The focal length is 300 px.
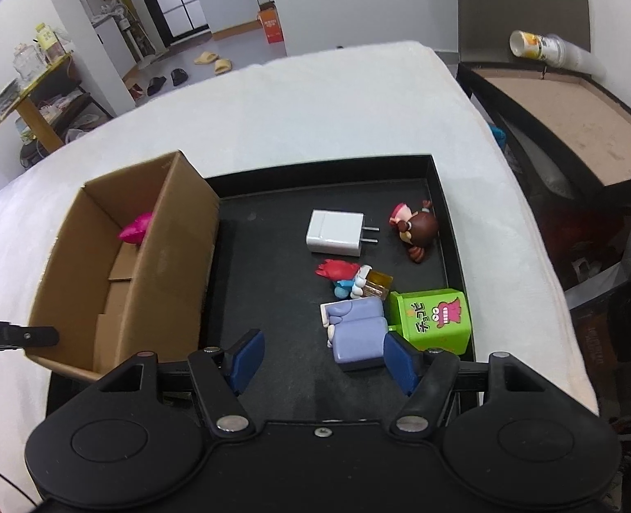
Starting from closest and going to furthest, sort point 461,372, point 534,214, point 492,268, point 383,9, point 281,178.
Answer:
point 461,372 → point 492,268 → point 281,178 → point 534,214 → point 383,9

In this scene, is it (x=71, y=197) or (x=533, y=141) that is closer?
(x=533, y=141)

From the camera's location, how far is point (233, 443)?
5.0 cm

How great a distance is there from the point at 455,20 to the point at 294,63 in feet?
3.90

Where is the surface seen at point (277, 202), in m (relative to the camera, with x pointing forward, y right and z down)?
(0.314, -0.039, -0.057)

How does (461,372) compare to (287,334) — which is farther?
(287,334)

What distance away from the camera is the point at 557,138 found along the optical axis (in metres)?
0.27

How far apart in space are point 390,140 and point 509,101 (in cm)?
20.8

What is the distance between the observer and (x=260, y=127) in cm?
40.6

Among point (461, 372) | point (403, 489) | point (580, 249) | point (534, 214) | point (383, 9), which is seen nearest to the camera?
point (403, 489)

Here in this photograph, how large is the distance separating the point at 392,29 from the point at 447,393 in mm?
1620

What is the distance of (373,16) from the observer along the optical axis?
1109 millimetres

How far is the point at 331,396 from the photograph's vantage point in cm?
21.2

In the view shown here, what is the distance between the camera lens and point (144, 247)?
0.19 metres

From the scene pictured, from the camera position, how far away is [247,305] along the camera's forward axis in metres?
0.26

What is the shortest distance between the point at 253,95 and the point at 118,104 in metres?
1.63

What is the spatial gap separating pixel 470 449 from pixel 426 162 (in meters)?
0.28

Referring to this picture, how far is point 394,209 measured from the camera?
25.6 centimetres

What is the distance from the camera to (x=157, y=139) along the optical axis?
46.9 centimetres

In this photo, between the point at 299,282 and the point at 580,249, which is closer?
the point at 299,282

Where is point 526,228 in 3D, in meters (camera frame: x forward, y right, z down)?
(0.242, 0.203, -0.028)

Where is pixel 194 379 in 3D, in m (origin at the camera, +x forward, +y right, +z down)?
(0.073, -0.033, 0.033)

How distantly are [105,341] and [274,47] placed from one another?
2027 millimetres
